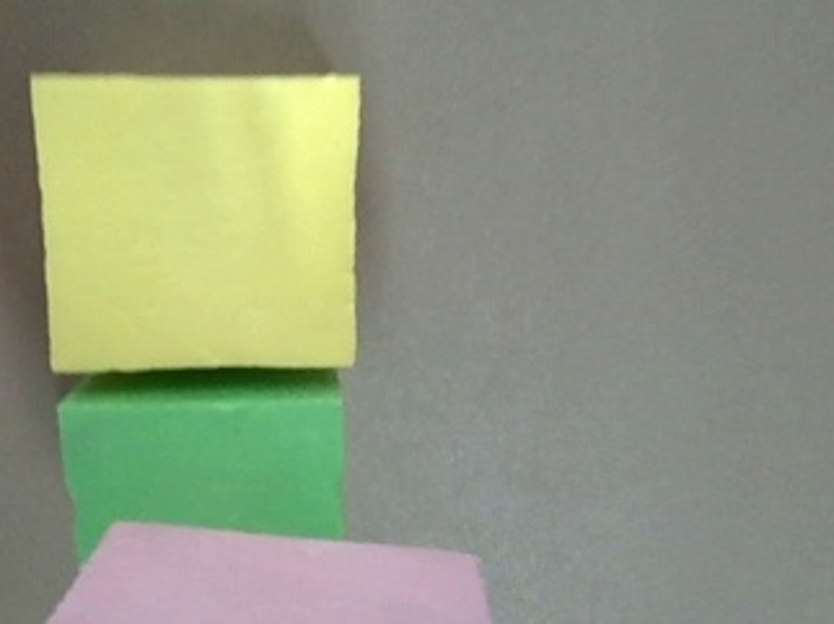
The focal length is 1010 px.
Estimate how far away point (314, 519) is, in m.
0.22
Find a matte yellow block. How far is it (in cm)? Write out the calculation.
Position in the image: (198, 190)
Endpoints: (45, 223), (353, 223)
Size in pixels = 353 - 45 = 308 px
Physical size: about 6.1 cm
Distance from the camera = focal length * physical size / size in pixels = 1010 * 6.1 / 308 = 20.0 cm
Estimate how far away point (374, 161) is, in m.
0.26
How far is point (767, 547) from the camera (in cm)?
29.0
